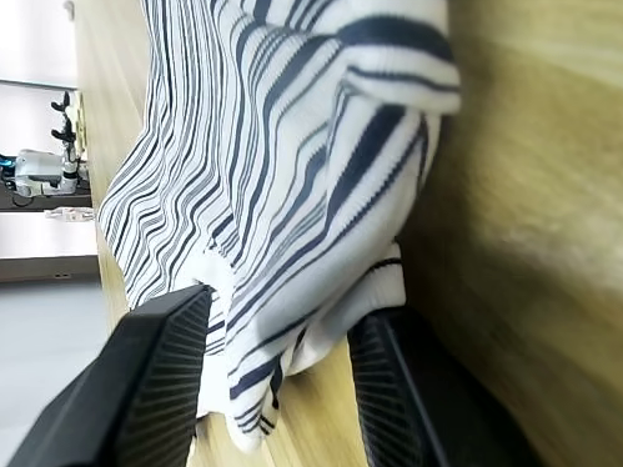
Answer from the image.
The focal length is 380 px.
Query: How much farther from the viewer is the spot at (285, 466) than the spot at (181, 326)? Roughly is fine. Don't use digits.
Result: Five centimetres
Query: distance the spot at (269, 315) and the spot at (285, 466)
Roughly is fine. Don't use digits.
Result: Eight centimetres
Query: How do the spot at (340, 289) and the spot at (246, 139) compare, which is closer to the camera?
Result: The spot at (340, 289)
